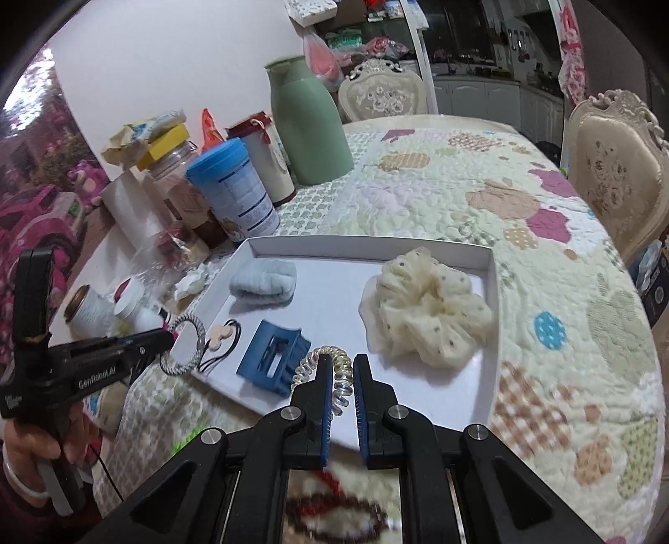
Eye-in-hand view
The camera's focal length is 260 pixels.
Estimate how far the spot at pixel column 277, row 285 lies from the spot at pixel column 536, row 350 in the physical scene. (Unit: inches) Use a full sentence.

In the real scene, the spot at pixel column 536, row 350 and the spot at pixel column 277, row 285 are separated by 11.0in, point to point.

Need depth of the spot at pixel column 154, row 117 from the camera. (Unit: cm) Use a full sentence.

The range from the camera to the spot at pixel column 154, row 117 is 27.1cm.

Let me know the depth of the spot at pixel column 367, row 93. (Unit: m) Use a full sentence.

The z-distance from the camera to the spot at pixel column 367, row 93 is 1.067m.

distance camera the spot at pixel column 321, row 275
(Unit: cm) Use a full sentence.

Relative to the camera, the spot at pixel column 321, row 275 sits at a depth of 31.7cm.

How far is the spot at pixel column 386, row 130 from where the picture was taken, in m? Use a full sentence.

The depth of the spot at pixel column 386, row 130 is 0.633m.

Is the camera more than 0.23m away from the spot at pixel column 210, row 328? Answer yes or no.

Yes

